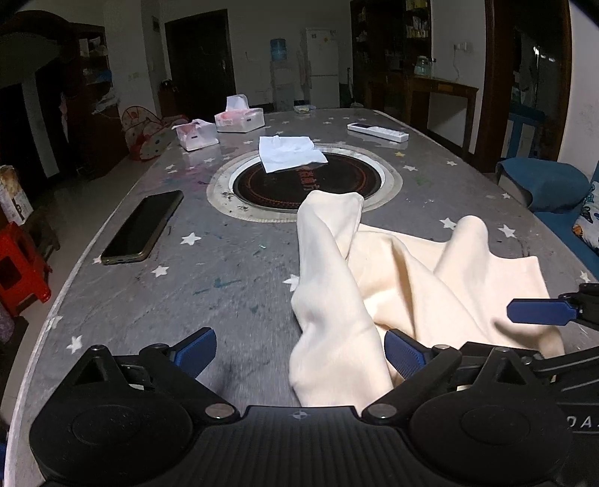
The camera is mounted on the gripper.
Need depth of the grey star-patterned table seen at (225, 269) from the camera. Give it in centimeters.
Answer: 26.8 centimeters.
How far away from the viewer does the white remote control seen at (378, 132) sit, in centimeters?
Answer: 57.9 centimeters.
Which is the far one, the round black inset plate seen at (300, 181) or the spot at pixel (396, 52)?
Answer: The spot at pixel (396, 52).
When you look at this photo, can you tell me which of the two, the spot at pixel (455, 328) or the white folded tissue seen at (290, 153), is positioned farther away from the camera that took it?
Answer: The white folded tissue seen at (290, 153).
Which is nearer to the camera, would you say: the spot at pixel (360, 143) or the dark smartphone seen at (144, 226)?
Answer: The dark smartphone seen at (144, 226).
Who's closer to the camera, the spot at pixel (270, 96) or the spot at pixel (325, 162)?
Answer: The spot at pixel (325, 162).
